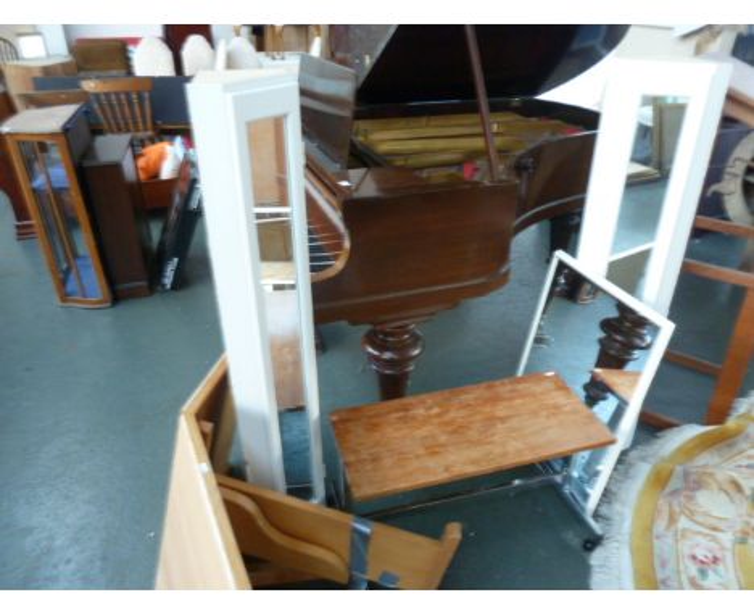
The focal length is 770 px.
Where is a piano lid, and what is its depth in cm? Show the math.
Location: (450, 60)
Opposite edges: (340, 63), (624, 34)
Span in the image = sqrt((624 - 340)**2 + (63 - 34)**2) = 285 px
Real span ~ 139.1 cm
Distance from the camera = focal length * real span / span in the image = 770 * 139.1 / 285 = 375.8 cm
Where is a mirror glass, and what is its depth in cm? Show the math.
Location: (281, 292)
Opposite edges: (265, 118), (303, 495)
Span in the image = sqrt((303 - 265)**2 + (495 - 118)**2) = 379 px
Real span ~ 118.6 cm
Distance from the camera = focal length * real span / span in the image = 770 * 118.6 / 379 = 241.0 cm
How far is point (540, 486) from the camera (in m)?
3.10
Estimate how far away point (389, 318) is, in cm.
268.3
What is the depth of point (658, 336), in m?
2.63
